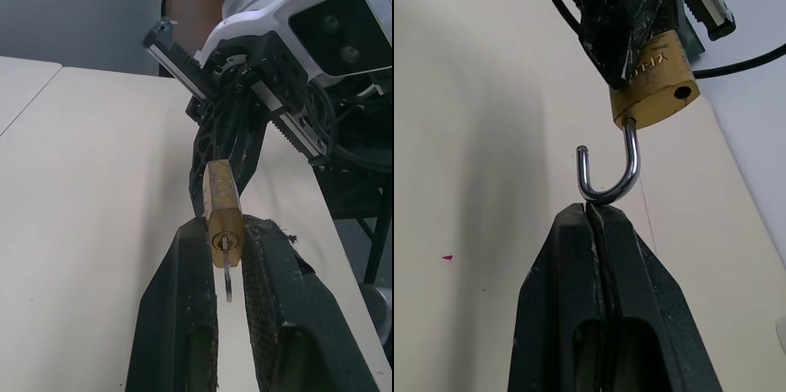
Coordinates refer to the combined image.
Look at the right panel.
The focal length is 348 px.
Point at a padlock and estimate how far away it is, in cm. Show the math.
Location: (655, 89)
Endpoints: (610, 99), (689, 65)
Size in the image = √((689 - 610)² + (99 - 65)²) = 86 px
Real size ≈ 2.5 cm
Depth = focal length · real size / size in the image = 348 · 2.5 / 86 = 10.1 cm
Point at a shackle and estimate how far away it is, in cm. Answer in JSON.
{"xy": [632, 159], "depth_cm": 9.7}
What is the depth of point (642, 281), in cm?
6.3
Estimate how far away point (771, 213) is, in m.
0.61
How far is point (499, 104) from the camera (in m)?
0.29
